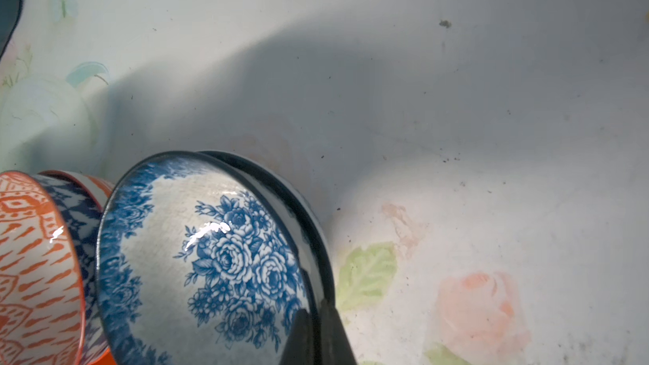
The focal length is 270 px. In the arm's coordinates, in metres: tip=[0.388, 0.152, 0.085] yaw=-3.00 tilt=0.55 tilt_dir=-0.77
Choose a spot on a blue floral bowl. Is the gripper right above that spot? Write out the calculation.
Blue floral bowl: pixel (222, 249)
Spot straight below the gripper: (354, 250)
Offset right in the picture ≈ -0.070 m
Offset up in the picture ≈ 0.003 m
Picture right, in the arm's axes = (cos(yaw), sin(yaw)) = (cos(-3.00), sin(-3.00)) = (-0.990, -0.141)
Picture up, in the arm's axes = (-sin(yaw), cos(yaw)) = (0.141, -0.990)
Move = offset right × picture right + offset up × picture up = -0.070 × (-0.990, -0.141) + 0.003 × (0.141, -0.990) = (0.070, 0.007) m
Target = tip + move = (0.388, 0.152) + (0.070, 0.007) = (0.458, 0.159) m
Distance to move = √(0.070² + 0.007²) = 0.070 m
Lined up (within 0.02 m)? 0.070 ≥ 0.02, so no
